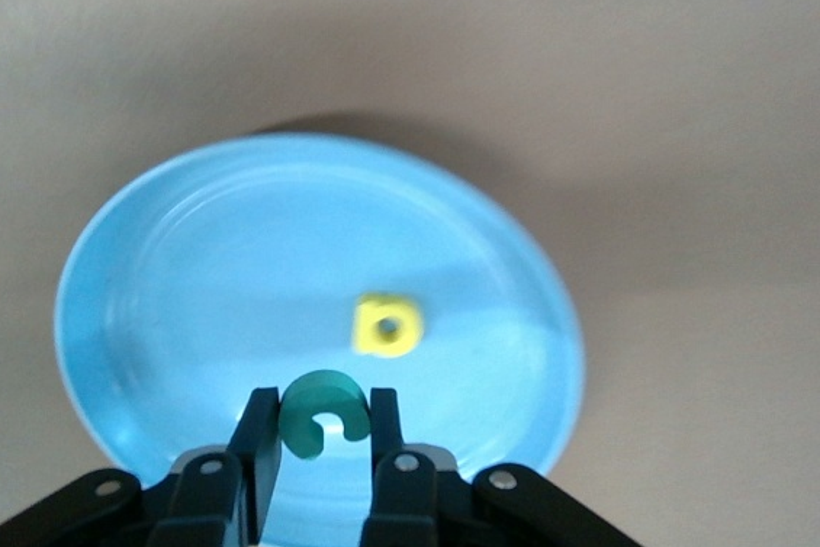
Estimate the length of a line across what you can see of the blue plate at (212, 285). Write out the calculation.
True size ≈ 18.4 cm
Opposite edges: (56, 314), (568, 300)
Size in pixels = sqrt((568 - 56)^2 + (314 - 300)^2) = 512 px
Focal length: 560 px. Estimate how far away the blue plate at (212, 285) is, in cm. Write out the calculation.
Depth = focal length * true size / size in pixels = 560 * 18.4 / 512 = 20.1 cm
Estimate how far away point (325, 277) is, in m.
0.215
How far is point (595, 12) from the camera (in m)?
0.173
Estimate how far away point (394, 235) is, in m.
0.204
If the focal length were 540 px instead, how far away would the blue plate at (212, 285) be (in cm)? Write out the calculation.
Depth = focal length * true size / size in pixels = 540 * 18.4 / 512 = 19.4 cm
